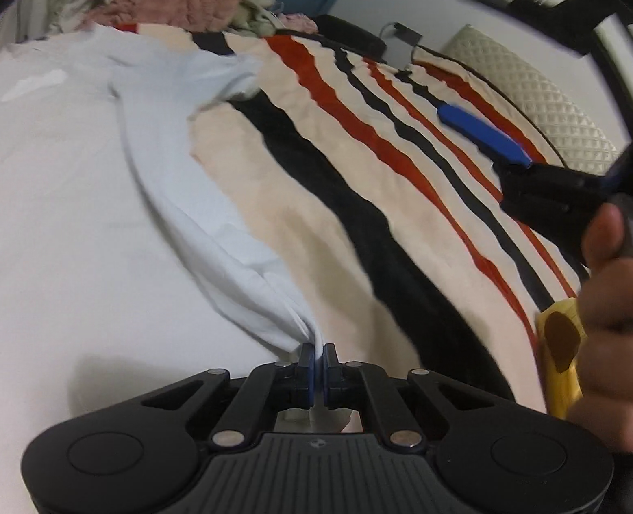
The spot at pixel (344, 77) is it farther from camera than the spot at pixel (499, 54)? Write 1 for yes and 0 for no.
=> 0
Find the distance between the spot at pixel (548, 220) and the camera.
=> 12.4 centimetres
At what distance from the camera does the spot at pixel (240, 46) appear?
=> 44.9 centimetres
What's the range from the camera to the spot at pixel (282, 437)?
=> 6.0 centimetres
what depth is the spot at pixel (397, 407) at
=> 7.1 centimetres
